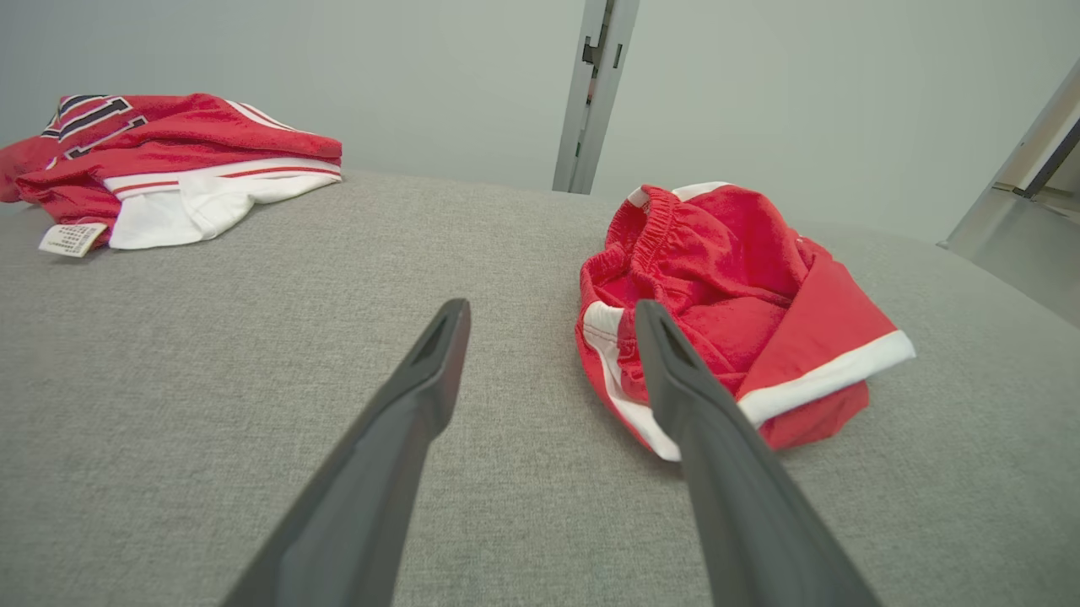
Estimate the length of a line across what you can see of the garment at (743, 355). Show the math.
Actual size ≈ 19.2 cm
Endpoints: (609, 228), (828, 436)
Apparent size = sqrt((828 - 609)^2 + (436 - 228)^2) = 302 px
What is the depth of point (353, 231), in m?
0.313
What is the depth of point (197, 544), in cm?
14.6
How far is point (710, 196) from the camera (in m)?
0.296
